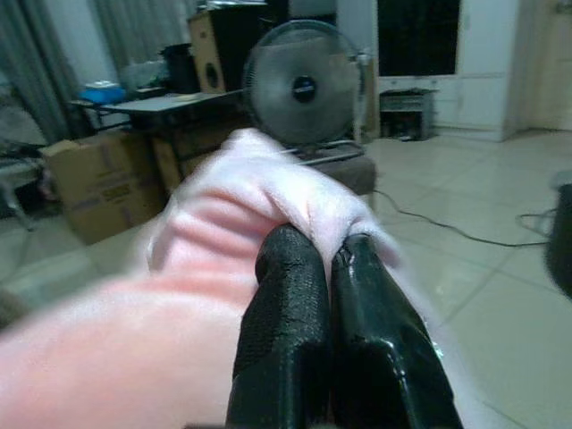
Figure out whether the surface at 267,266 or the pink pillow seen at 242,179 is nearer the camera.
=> Should be the surface at 267,266.
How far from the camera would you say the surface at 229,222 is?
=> Maybe 11.8 centimetres.
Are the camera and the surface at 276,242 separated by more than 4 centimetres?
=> yes
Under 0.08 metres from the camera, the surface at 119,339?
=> no
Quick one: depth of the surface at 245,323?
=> Approximately 7.0 centimetres.
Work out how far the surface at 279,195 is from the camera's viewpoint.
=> It's about 10.3 centimetres away.
